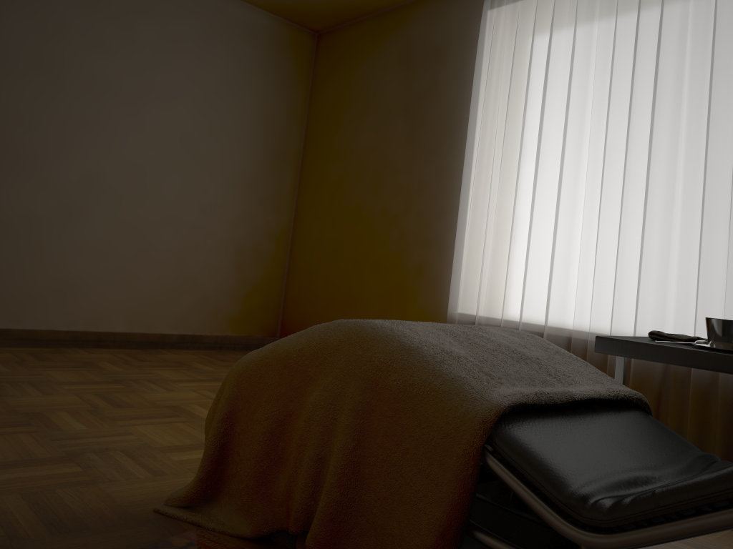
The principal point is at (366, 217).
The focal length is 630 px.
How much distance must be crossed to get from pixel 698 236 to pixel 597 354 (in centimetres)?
66

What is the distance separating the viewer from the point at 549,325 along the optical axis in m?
2.96

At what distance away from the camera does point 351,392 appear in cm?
121

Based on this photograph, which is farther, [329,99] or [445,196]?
[329,99]

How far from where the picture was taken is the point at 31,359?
3.21 metres

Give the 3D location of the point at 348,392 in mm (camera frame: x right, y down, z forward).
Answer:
(-35, 337, 1216)

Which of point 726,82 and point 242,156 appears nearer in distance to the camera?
point 726,82

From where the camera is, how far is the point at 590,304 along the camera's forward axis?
2.87 metres

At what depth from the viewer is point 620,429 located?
121 centimetres

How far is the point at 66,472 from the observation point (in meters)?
1.67

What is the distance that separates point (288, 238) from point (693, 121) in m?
2.97

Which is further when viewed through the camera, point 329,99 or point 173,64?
point 329,99

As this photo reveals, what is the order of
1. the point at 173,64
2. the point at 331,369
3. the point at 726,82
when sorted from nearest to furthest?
the point at 331,369, the point at 726,82, the point at 173,64

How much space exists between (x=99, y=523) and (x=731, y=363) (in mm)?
1463

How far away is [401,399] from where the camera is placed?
1127 millimetres

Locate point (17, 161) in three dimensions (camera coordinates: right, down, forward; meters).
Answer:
(-1.97, -0.32, 3.57)

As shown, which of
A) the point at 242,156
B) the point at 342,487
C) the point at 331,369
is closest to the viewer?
the point at 342,487

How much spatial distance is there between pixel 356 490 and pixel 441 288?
99.3 inches

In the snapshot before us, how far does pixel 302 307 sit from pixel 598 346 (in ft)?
10.3

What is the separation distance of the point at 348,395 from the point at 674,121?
214 centimetres

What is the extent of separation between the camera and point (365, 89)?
14.5ft

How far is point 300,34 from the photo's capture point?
4872 millimetres

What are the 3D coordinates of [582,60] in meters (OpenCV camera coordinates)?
(1.05, -0.76, 3.06)
